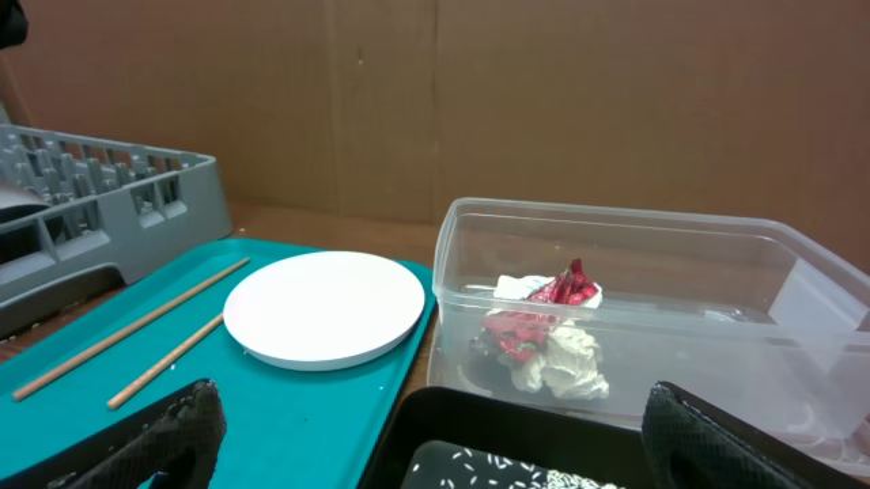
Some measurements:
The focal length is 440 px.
Prompt: Please say distance from gripper finger tip until the teal tray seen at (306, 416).
Response: 10.2 inches, roughly.

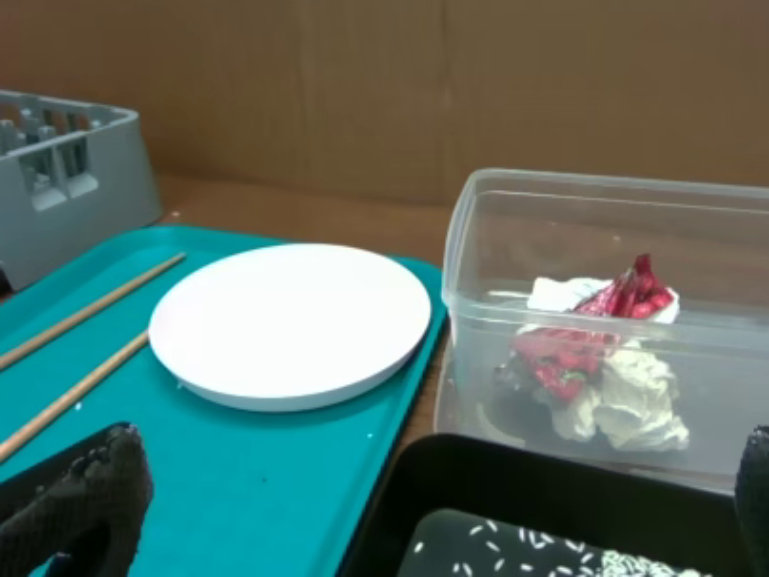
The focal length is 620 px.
Prompt: Please say distance from gripper finger tip until the plate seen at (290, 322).
Response: 14.0 inches, roughly.

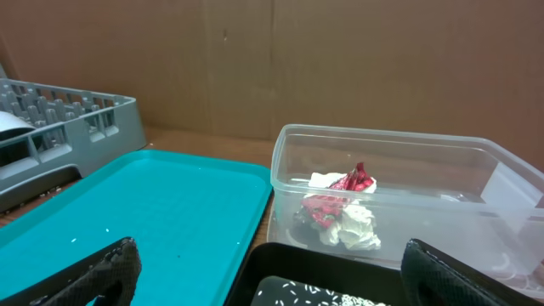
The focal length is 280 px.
Prompt: Please say distance from gripper finger tip until the teal tray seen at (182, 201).
Response: 13.9 inches, roughly.

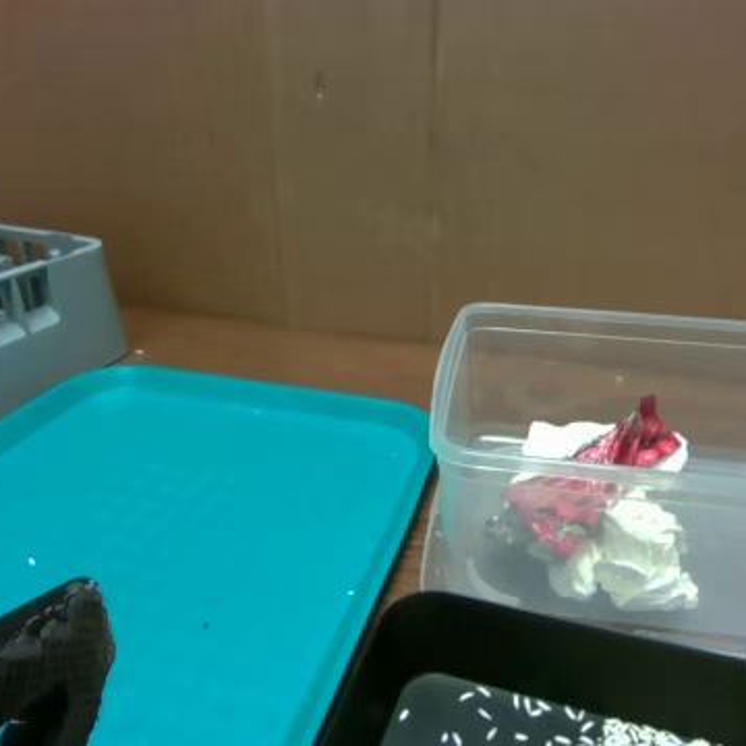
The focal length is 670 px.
Prompt: Please say distance from gripper finger tip until the teal tray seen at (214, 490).
Response: 13.9 inches, roughly.

